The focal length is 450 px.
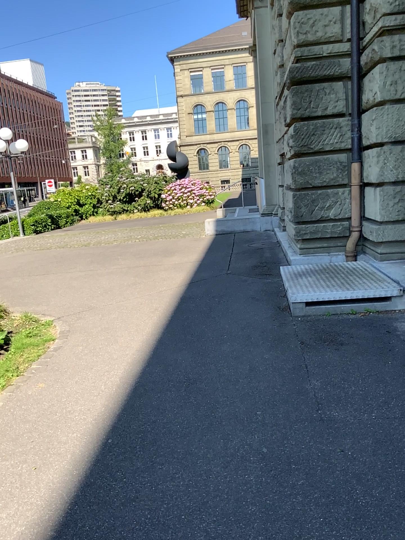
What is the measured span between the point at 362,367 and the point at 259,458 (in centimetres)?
132

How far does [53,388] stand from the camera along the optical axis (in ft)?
11.5

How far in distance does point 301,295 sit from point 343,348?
1.12 meters

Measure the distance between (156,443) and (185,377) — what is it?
866mm

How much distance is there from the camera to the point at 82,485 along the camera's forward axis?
235cm

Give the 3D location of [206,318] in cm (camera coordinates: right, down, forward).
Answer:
(5, 58, 480)

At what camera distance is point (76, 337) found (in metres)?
4.60

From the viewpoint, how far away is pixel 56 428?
9.61 ft

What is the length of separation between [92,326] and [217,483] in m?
2.93

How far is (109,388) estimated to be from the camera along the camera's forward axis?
3414 mm

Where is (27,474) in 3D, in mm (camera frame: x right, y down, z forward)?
(-970, 1173, 2494)

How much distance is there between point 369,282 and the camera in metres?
4.89

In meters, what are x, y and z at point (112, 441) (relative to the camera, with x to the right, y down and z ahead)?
(-0.55, 1.08, 2.72)

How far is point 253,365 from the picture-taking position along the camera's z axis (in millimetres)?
3594

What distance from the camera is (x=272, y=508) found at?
2.06 meters

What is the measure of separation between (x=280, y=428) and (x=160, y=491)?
2.71 ft

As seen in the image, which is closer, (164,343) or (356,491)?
(356,491)

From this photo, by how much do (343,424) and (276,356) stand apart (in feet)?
3.57

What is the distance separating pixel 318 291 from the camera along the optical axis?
486 cm
